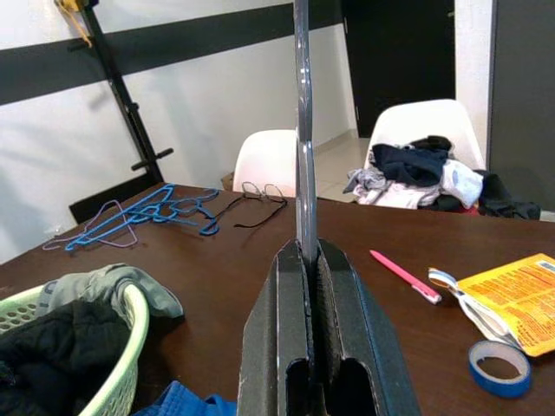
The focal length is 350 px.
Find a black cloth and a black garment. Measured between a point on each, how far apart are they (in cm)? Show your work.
Black cloth: pixel (411, 166), depth ≈ 90.0 cm
Black garment: pixel (432, 142), depth ≈ 100.9 cm
Difference across the image ≈ 13.2 cm
Depth difference = 100.9 - 90.0 = 10.9 cm
Straight-line distance = sqrt(difference across the image^2 + depth difference^2) = sqrt(13.2^2 + 10.9^2) = 17.1 cm
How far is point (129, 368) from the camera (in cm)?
31.8
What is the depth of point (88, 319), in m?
0.39
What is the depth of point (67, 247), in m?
0.82
